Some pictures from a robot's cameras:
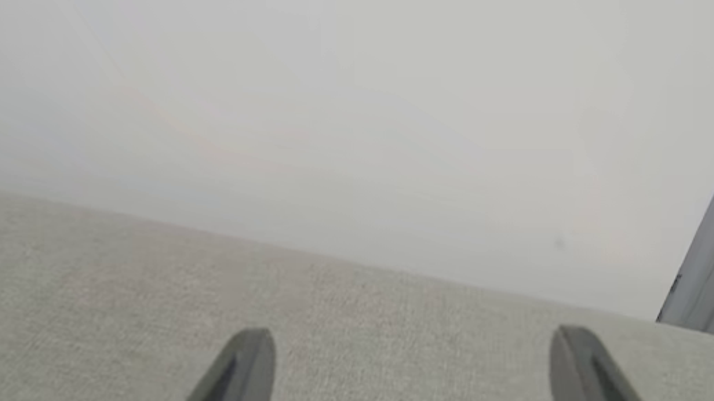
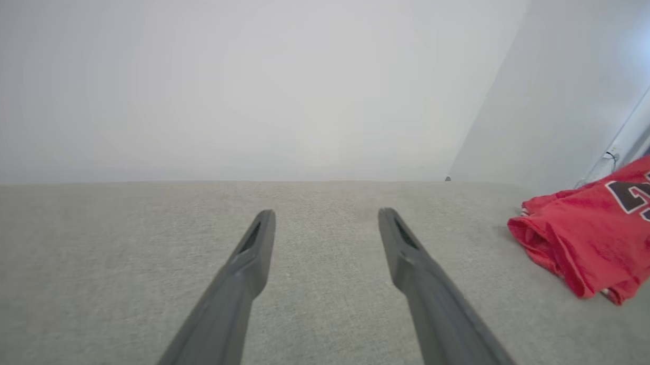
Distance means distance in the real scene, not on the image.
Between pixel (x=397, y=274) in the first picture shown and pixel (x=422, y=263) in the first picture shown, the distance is 178mm.
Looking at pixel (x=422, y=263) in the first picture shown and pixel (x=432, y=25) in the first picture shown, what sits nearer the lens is pixel (x=432, y=25) in the first picture shown.
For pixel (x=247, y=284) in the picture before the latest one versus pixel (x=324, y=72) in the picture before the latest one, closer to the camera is pixel (x=247, y=284) in the picture before the latest one.
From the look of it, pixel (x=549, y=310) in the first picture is 393mm from the camera.
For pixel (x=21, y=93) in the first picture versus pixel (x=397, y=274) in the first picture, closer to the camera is pixel (x=397, y=274) in the first picture.
